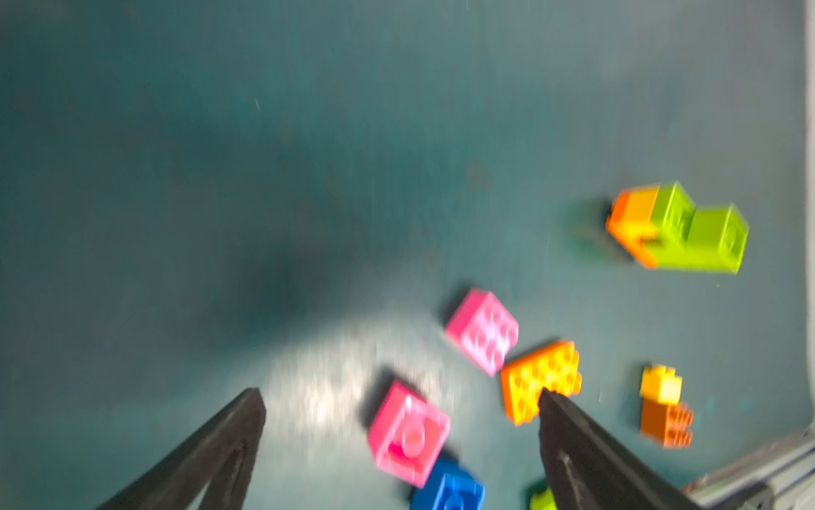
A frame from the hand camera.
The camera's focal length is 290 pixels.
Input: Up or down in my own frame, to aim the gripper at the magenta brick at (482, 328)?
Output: To aim directly at the magenta brick at (482, 328), the end effector must shift, in its own frame, down.
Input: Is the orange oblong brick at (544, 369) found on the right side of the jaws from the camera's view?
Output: yep
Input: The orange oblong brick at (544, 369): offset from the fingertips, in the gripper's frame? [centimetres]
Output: Move 9.7 centimetres to the right, 6.9 centimetres down and 7.6 centimetres forward.
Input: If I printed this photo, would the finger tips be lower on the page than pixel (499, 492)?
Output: Nope.
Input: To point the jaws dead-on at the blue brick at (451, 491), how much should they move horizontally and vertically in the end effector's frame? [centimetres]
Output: To center the blue brick at (451, 491) on the tool axis, the gripper moves 2.7 centimetres to the right and 9.7 centimetres down.
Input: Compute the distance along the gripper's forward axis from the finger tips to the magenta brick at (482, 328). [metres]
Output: About 0.066 metres.
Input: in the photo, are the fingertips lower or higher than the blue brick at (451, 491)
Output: The fingertips are higher in the photo.
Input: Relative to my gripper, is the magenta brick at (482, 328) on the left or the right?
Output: Going by the photo, right.
